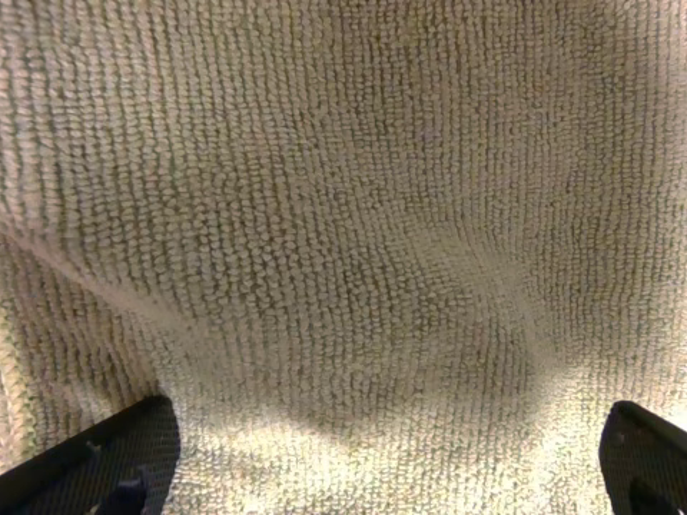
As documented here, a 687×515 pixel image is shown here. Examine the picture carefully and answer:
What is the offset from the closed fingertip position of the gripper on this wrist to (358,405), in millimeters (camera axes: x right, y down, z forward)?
(-4, -3, 2)

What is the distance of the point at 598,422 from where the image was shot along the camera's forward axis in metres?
0.110

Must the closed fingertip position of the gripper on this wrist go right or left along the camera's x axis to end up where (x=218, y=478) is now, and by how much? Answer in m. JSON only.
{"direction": "left", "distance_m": 0.033}

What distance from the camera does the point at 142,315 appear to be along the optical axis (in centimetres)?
8.5

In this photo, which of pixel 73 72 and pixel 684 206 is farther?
pixel 684 206

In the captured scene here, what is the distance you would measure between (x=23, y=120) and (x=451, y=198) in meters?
0.073

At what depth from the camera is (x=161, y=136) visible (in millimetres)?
81

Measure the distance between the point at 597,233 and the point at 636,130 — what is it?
0.024 metres

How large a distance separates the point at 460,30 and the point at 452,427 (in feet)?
0.273

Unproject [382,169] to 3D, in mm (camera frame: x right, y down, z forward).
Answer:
(8, -17, 88)

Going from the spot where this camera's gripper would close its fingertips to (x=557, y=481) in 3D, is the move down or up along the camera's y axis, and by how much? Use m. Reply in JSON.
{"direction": "down", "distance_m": 0.022}

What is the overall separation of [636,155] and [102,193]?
0.105m

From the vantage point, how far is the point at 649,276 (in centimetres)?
10.2

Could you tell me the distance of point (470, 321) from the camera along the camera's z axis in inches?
3.80

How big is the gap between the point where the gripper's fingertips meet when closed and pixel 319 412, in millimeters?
12

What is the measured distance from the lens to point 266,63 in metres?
0.083

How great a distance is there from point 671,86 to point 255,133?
0.091 metres

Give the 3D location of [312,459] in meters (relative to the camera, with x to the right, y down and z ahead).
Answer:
(-0.006, 0.042, 0.098)

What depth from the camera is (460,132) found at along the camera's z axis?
0.290ft

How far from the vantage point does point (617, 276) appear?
10.1cm

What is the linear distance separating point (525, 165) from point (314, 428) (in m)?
0.069

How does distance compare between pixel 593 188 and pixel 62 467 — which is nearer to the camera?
pixel 62 467

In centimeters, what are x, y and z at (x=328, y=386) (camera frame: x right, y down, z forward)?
(-0.3, 2.6, 9.4)

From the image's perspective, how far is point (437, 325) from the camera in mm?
96
